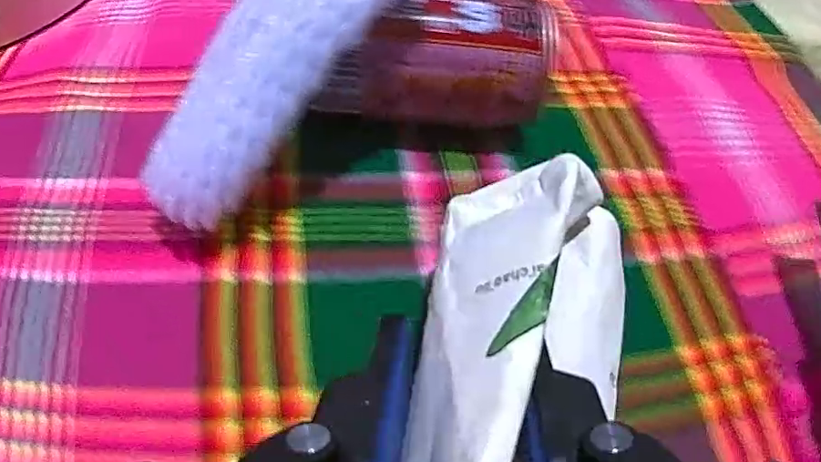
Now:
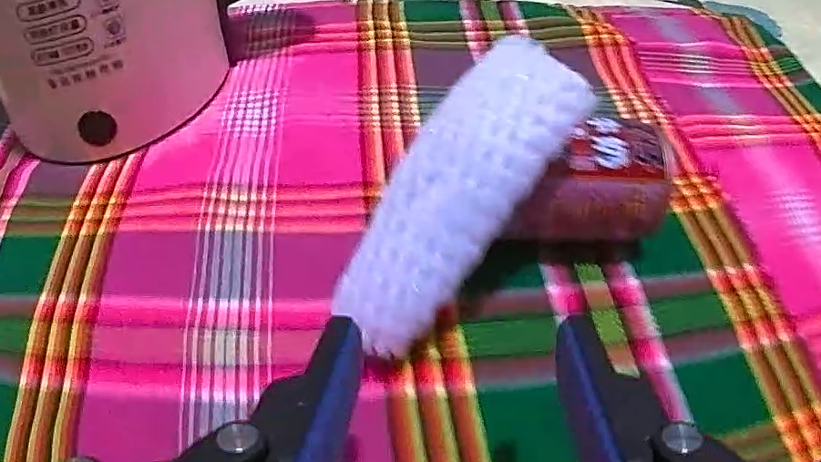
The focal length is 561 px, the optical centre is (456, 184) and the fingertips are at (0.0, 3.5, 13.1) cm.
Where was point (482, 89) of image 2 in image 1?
out of view
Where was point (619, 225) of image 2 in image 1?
[488, 103]
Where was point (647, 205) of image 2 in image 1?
[520, 79]
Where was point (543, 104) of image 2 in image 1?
out of view
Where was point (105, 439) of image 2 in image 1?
out of view
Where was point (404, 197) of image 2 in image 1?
[225, 49]
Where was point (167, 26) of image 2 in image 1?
out of view
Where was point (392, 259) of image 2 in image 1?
[203, 117]
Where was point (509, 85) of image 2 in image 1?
out of view
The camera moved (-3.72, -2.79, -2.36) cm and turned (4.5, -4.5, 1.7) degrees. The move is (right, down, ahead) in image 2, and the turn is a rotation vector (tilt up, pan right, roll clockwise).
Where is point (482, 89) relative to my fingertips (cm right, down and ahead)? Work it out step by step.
Match in image 1: out of view, so can't triangulate
Depth ≈ 17.3 cm
Right of the camera = (x − centre x) × depth / focal length = (482 − 456) × 17.3 / 561 = 0.8 cm
Down from the camera = (y − centre y) × depth / focal length = (89 − 184) × 17.3 / 561 = -2.9 cm
Offset = (right, down, depth) − fingertips = (0.8, -2.9, 17.3) − (0.0, 3.5, 13.1) = (0.8, -6.4, 4.2) cm
Would the fingertips close on that exact spot? no
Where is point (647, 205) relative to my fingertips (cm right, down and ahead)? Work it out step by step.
Match in image 1: (520, 79)
Lens distortion: too large to triangulate
Depth ≈ 19.9 cm
Right of the camera ≈ 7.0 cm
Down from the camera ≈ 0.8 cm
Offset = (right, down, depth) − fingertips = (7.0, 0.8, 19.9) − (0.0, 3.5, 13.1) = (7.0, -2.7, 6.8) cm
Would the fingertips close on that exact spot? no
